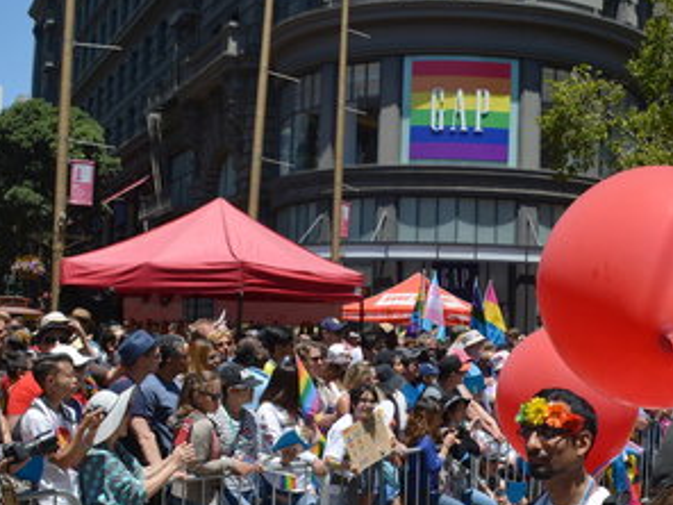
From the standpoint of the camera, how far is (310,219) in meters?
34.6

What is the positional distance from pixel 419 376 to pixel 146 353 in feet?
14.7

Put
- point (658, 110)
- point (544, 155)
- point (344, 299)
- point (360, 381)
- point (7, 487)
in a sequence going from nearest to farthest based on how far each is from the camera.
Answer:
point (7, 487) < point (360, 381) < point (344, 299) < point (658, 110) < point (544, 155)

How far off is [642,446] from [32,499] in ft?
28.3

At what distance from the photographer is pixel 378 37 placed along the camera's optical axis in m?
33.3

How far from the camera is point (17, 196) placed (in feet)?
145

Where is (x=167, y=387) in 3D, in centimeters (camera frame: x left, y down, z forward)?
(113, 91, 805)

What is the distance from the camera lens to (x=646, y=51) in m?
27.3

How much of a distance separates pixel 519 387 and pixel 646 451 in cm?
930

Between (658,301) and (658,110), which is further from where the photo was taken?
(658,110)

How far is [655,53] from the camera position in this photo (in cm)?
2717

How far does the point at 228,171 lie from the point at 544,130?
1508cm

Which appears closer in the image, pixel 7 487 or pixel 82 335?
pixel 7 487

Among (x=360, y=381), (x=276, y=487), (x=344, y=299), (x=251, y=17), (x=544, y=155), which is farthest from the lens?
(x=251, y=17)

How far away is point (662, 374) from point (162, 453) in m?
5.35

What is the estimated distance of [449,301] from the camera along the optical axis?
772 inches

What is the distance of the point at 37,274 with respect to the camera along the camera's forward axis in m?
37.5

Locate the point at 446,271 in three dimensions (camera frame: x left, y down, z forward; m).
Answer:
(-3.03, 0.53, 32.47)

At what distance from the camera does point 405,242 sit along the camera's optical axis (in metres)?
32.3

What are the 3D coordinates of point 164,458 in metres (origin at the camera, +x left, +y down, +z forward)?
(1.09, 1.32, 7.65)

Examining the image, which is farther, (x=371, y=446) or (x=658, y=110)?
(x=658, y=110)

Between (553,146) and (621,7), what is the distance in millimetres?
6083

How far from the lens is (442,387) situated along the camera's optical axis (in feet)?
34.6
